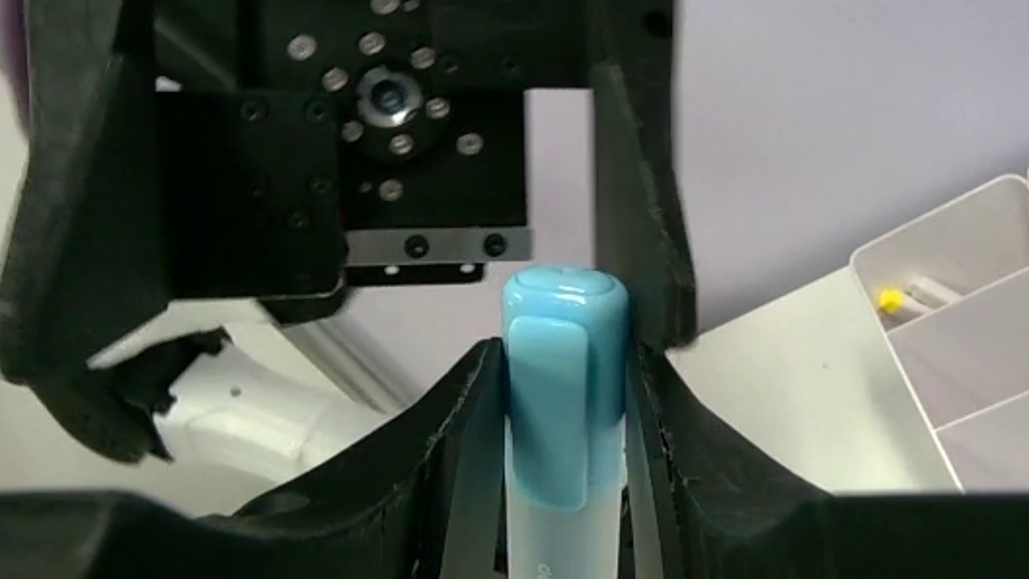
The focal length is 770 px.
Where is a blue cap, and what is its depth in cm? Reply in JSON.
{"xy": [566, 314], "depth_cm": 13.6}
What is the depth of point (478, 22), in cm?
19.2
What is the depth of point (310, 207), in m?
0.186
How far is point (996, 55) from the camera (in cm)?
56.0
